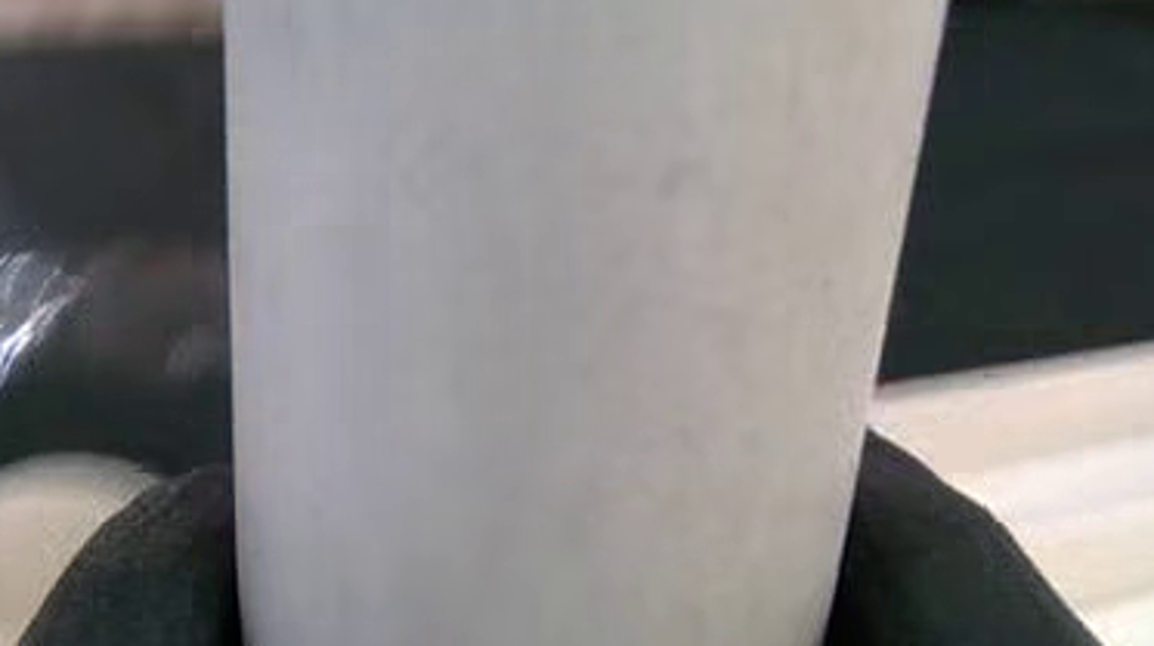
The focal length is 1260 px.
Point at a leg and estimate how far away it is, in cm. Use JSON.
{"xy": [561, 251], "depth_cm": 5.6}
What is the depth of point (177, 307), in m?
0.390
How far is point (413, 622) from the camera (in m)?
0.064
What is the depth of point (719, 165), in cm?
5.6
